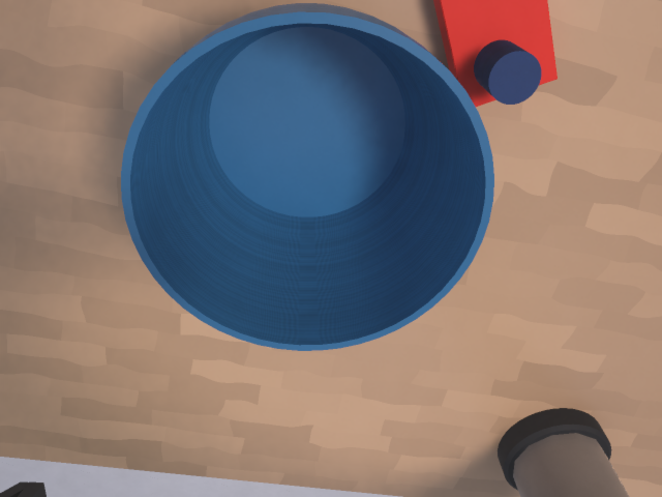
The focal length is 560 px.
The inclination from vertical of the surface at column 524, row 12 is 90°.
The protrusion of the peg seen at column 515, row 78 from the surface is 0.03 m.
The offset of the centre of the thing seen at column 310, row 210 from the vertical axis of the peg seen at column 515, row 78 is 0.11 m.
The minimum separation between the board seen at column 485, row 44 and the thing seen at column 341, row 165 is 0.02 m.
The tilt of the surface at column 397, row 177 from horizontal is 70°.
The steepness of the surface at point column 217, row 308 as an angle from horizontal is 89°.
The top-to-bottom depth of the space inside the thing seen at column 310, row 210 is 0.10 m.
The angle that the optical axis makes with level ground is 59°.
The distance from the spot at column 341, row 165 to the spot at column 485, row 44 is 0.10 m.
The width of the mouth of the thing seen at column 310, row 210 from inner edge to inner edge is 0.15 m.
